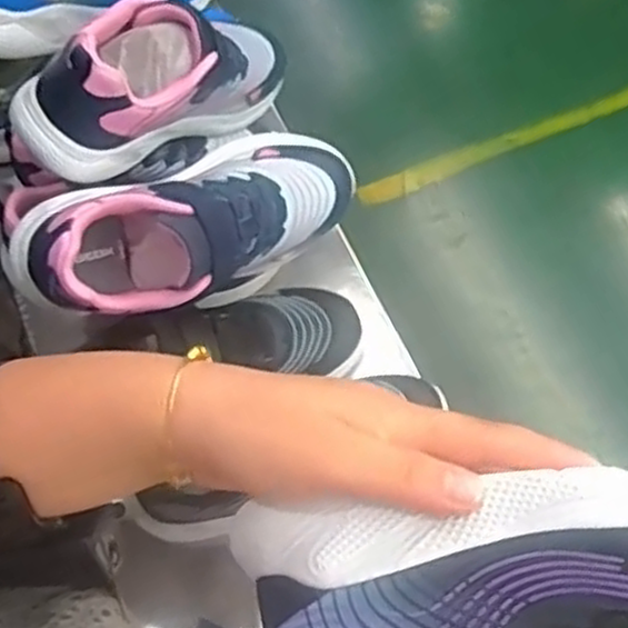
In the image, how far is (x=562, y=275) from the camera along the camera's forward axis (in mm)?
728

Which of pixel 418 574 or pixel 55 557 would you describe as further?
pixel 55 557

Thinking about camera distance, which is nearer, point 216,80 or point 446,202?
point 216,80

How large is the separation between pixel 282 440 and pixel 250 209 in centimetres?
29.4

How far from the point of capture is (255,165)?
1.898 ft

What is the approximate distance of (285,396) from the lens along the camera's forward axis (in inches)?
11.31

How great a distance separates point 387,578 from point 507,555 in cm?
4.3

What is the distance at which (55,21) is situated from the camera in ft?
1.983

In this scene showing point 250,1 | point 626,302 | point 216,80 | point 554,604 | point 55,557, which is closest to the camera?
point 554,604

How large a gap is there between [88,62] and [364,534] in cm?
35.9

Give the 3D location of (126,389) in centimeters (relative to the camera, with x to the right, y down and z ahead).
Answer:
(-6.8, 2.8, 30.4)

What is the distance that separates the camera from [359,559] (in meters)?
0.295

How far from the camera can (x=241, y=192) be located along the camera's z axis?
55.2 centimetres

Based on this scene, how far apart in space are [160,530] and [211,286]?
7.14 inches

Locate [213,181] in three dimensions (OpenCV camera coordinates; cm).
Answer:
(-6.5, -8.6, 54.4)

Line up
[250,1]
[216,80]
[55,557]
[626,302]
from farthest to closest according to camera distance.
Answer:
[250,1]
[626,302]
[216,80]
[55,557]

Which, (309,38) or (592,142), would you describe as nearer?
(592,142)

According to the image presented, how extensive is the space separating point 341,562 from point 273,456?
0.049 m

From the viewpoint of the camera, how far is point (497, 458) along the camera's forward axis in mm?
293

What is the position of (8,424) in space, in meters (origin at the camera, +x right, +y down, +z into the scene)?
(-0.111, 0.040, 0.303)

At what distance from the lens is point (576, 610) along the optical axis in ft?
0.904

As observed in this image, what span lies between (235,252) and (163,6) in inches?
6.72

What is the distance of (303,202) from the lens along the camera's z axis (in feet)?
1.945
